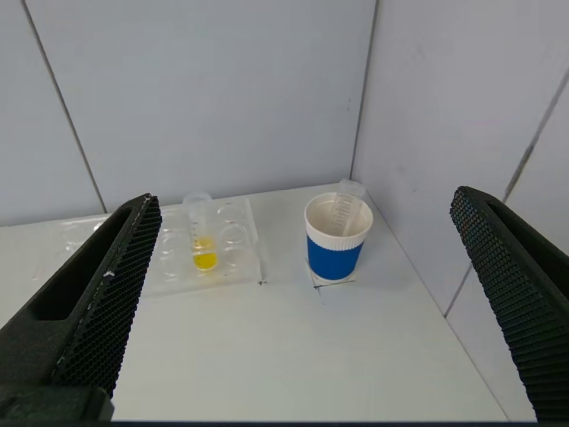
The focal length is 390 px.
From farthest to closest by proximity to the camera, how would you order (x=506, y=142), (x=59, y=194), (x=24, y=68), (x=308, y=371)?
(x=59, y=194)
(x=24, y=68)
(x=308, y=371)
(x=506, y=142)

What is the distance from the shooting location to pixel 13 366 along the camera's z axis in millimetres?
65

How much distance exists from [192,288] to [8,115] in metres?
0.309

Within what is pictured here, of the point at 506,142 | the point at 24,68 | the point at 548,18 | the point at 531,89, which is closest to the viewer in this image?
the point at 548,18

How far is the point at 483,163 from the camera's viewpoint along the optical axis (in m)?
0.348

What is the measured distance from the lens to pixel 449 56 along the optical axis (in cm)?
37.1

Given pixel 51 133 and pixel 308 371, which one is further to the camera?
pixel 51 133

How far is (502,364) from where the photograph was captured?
360 mm

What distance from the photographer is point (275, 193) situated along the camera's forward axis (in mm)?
612

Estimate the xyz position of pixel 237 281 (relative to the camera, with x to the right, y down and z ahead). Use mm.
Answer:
(-58, 85, 476)

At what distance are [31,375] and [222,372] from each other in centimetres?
35.3

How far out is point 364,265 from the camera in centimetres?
50.2

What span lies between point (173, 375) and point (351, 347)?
0.188 m

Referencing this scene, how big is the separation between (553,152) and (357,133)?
34.5 cm

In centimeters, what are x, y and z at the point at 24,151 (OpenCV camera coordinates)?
(-34.0, -8.1, 49.4)

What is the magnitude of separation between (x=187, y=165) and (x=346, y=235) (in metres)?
0.267

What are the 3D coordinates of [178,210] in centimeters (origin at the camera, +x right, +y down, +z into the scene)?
(-16.0, -0.5, 57.9)

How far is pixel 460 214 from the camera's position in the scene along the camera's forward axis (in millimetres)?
123

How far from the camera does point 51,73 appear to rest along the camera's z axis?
448mm

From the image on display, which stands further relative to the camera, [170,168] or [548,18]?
[170,168]

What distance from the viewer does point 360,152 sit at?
0.611 meters

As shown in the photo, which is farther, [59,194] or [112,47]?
[59,194]

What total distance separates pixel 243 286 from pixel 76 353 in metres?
0.406
